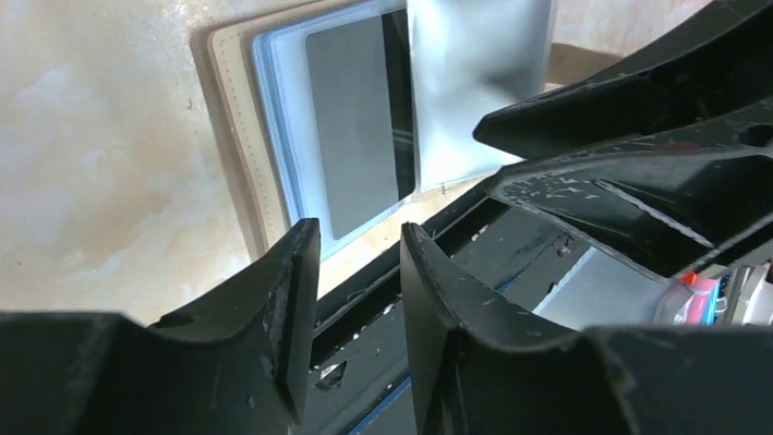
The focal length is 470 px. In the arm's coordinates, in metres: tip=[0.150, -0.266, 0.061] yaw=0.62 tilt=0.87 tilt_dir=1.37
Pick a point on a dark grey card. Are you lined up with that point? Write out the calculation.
Dark grey card: pixel (355, 120)
Going straight down, the gripper lands at: (284, 197)
Offset right in the image ≈ 0.032 m
Offset up in the image ≈ 0.026 m
Image right, in the arm's axes = (cos(yaw), sin(yaw)) = (cos(0.62), sin(0.62)) = (0.814, 0.581)
Image up, in the arm's axes = (-sin(yaw), cos(yaw)) = (-0.581, 0.814)
Move = offset right × image right + offset up × image up = 0.032 × (0.814, 0.581) + 0.026 × (-0.581, 0.814) = (0.011, 0.040) m
Target = tip + move = (0.150, -0.266) + (0.011, 0.040) = (0.161, -0.226) m
Length of the move = √(0.011² + 0.040²) = 0.041 m
Lined up (within 0.02 m)? 0.041 ≥ 0.02, so no
